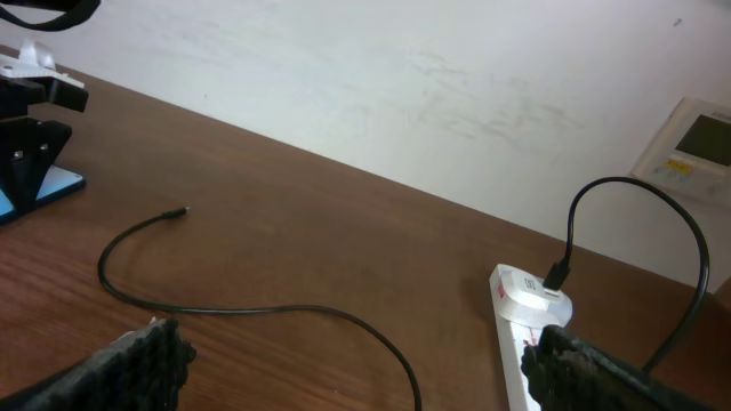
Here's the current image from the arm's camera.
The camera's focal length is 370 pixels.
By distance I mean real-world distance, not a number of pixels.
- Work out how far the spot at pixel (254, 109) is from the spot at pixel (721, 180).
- 28.5 inches
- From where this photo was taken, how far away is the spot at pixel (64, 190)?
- 14.5 inches
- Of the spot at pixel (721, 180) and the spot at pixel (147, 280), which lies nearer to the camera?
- the spot at pixel (147, 280)
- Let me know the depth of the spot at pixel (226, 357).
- 10.7 inches
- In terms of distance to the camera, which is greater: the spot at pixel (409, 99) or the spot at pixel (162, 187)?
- the spot at pixel (409, 99)
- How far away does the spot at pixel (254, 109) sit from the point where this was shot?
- 24.9 inches
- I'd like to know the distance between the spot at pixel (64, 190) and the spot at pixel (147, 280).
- 6.1 inches
